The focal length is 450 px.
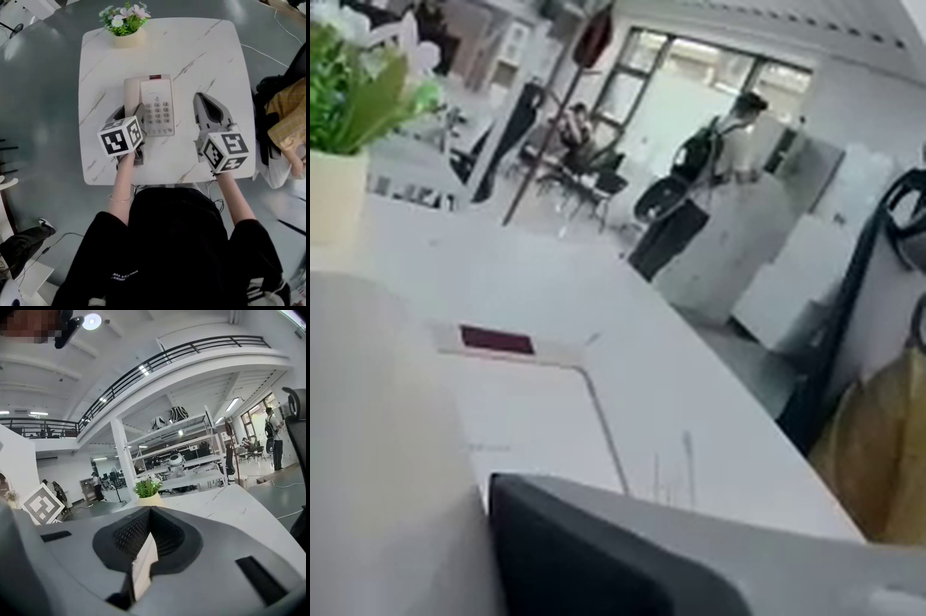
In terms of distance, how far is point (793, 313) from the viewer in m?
3.69

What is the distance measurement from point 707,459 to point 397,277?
11.20 inches

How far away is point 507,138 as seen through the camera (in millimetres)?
2557

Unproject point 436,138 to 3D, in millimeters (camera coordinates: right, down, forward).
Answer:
(-909, -919, 2171)

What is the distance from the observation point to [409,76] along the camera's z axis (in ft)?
0.90

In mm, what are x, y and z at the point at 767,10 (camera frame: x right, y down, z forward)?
(1603, -2610, 4004)

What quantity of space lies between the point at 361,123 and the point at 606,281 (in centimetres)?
36.1

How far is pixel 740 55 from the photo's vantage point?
455.2 centimetres

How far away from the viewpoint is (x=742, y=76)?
4535 millimetres

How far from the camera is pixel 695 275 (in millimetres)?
3935

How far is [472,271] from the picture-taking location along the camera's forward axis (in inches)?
16.04

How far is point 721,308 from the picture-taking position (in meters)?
4.06

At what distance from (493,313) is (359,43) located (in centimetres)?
23.9

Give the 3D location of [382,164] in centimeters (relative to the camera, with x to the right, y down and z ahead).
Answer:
(-92.1, -59.4, 160.6)

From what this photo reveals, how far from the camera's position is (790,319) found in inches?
145.75

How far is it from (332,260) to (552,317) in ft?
0.68

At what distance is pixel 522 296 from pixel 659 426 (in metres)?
0.17
